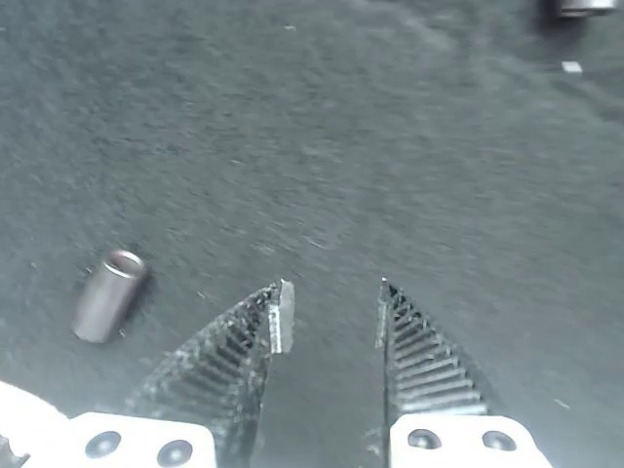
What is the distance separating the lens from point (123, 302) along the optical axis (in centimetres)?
19.1

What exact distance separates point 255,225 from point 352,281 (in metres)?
0.046

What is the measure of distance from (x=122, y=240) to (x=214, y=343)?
105mm

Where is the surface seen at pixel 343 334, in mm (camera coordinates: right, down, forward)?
(15, 46, 190)

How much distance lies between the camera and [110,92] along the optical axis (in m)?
0.172

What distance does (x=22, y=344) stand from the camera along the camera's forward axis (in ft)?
0.684

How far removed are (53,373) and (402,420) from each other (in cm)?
19.4

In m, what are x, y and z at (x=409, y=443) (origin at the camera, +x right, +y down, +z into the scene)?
(0.017, 0.037, 0.075)

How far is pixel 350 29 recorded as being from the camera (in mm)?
157

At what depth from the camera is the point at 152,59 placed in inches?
6.58

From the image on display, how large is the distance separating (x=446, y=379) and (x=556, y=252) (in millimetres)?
106

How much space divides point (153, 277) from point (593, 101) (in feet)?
0.599

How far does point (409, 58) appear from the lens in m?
0.157

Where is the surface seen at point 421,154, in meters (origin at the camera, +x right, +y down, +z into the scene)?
(0.042, -0.027, 0.165)

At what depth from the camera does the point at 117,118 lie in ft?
0.574

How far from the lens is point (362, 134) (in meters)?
0.166

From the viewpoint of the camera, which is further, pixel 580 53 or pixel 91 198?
pixel 91 198

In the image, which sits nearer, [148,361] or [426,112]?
[426,112]

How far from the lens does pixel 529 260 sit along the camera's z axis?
6.78 inches

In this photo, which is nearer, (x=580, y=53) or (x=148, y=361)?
(x=580, y=53)
